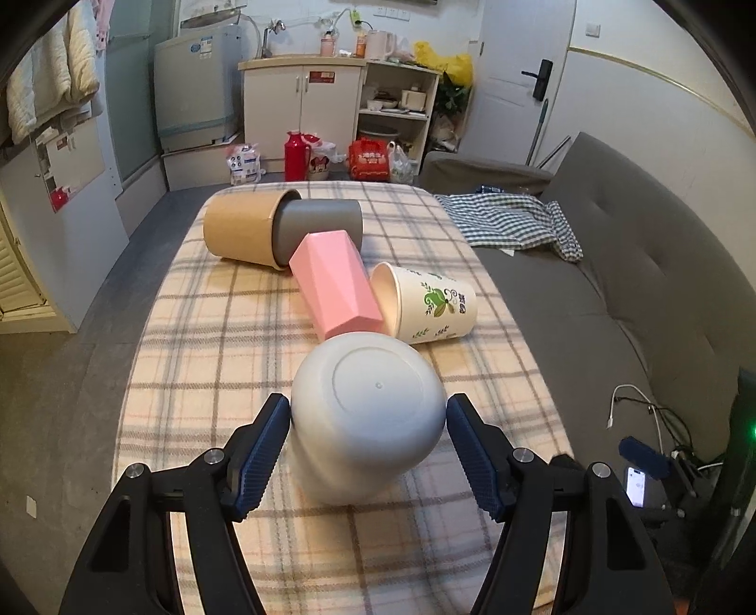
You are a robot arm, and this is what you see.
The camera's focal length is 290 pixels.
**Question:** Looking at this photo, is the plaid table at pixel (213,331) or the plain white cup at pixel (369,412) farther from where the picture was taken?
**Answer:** plaid table

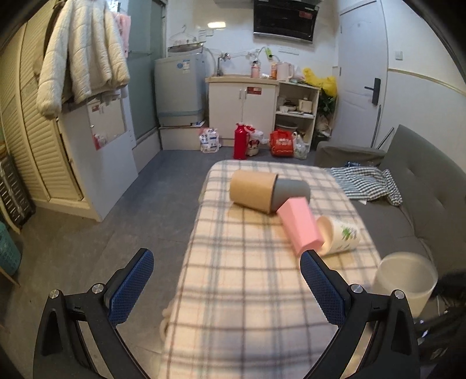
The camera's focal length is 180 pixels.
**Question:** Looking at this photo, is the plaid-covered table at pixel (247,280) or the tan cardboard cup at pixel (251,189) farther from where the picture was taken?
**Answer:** tan cardboard cup

